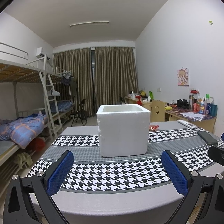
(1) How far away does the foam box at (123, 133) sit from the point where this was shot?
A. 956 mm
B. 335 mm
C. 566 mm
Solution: B. 335 mm
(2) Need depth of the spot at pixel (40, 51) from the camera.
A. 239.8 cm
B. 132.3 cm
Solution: A. 239.8 cm
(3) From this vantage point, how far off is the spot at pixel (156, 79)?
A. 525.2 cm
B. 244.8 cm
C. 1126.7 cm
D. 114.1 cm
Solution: B. 244.8 cm
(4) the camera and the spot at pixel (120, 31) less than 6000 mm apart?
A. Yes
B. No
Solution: A. Yes
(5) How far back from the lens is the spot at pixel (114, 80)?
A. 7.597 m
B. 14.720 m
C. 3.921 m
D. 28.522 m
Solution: C. 3.921 m
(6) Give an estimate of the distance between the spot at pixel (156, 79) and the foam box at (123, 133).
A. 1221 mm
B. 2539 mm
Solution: B. 2539 mm
